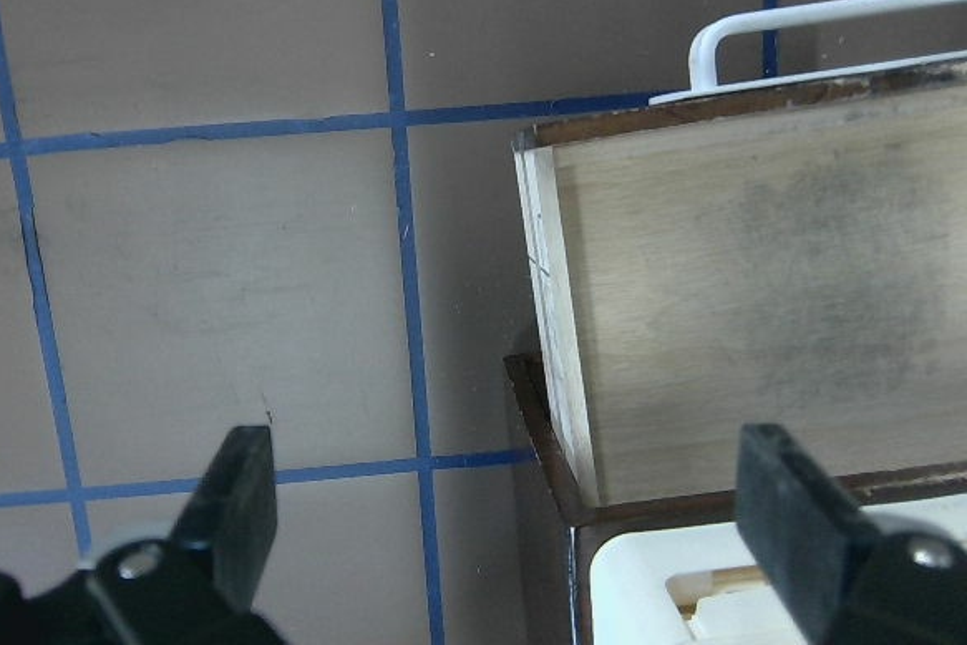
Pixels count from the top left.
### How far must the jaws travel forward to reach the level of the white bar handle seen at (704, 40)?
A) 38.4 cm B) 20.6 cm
B)

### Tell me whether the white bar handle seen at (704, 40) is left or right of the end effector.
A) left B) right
B)

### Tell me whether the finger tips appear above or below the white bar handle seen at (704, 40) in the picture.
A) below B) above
A)

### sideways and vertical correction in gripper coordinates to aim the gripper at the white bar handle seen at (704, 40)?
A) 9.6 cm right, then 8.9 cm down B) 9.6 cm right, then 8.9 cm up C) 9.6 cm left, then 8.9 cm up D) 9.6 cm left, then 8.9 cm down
B)

